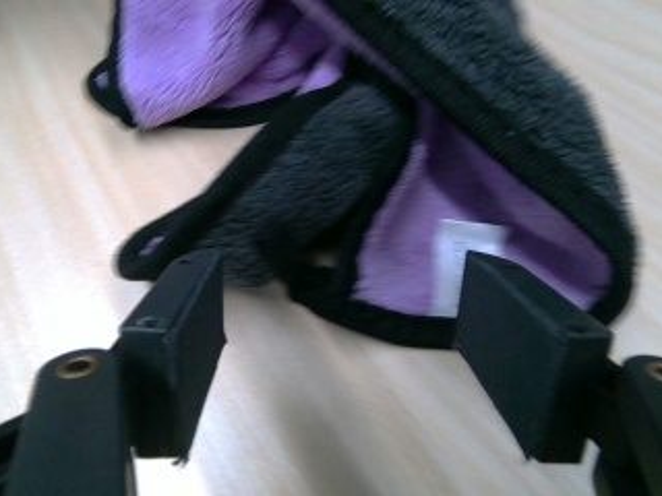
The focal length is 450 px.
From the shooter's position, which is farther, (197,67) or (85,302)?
(197,67)

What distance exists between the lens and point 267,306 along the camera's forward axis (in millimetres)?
147

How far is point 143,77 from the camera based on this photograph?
0.573ft

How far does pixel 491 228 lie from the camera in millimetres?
150

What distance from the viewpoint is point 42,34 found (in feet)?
0.750

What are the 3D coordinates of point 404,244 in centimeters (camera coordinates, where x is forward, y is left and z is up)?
(15.1, -2.4, 0.1)

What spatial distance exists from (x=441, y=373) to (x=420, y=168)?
6.9cm

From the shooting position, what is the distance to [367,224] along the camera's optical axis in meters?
0.152

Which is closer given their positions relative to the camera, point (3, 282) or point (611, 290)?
point (611, 290)

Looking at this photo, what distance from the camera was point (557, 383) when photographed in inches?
2.78

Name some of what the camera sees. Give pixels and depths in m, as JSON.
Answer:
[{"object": "cloth", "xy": [483, 125], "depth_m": 0.120}]

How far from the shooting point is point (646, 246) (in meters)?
0.157

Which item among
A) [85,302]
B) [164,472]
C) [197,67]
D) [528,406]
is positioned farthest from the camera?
[197,67]

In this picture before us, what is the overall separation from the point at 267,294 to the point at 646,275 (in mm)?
122

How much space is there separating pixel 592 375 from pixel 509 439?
0.216 ft

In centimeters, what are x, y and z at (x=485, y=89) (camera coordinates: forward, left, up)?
(11.8, -3.9, 4.0)

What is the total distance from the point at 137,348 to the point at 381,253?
0.096 meters

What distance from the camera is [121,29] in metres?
0.175
